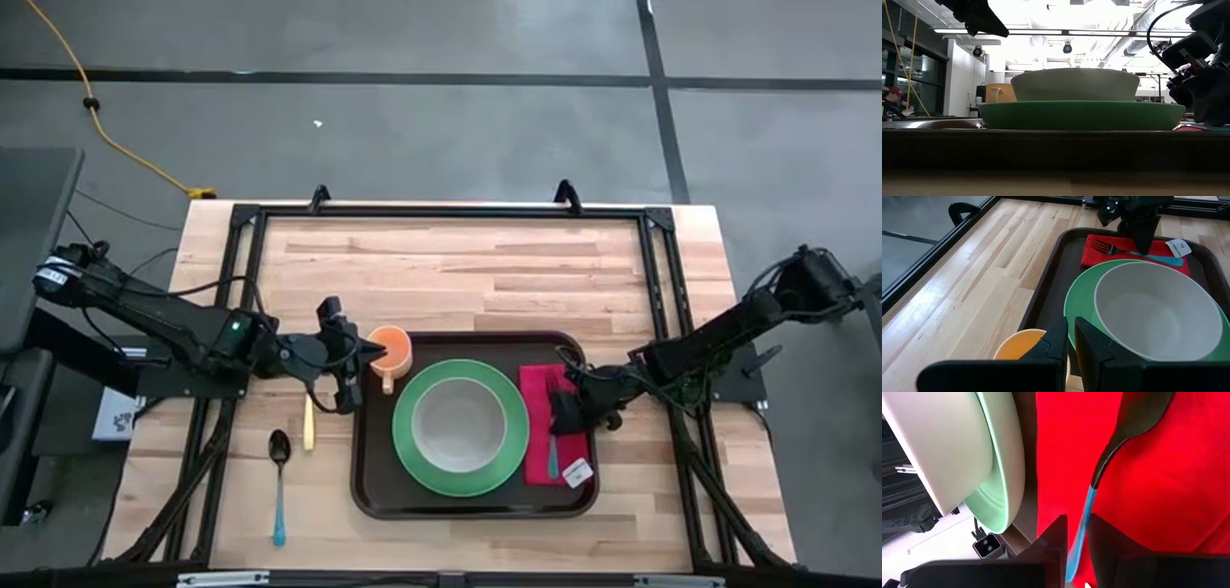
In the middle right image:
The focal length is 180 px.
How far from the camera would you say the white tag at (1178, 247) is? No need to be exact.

~398 millimeters

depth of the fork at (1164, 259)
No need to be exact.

~394 millimeters

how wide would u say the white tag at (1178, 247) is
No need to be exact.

~40 millimeters

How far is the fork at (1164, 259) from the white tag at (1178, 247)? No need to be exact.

~44 millimeters

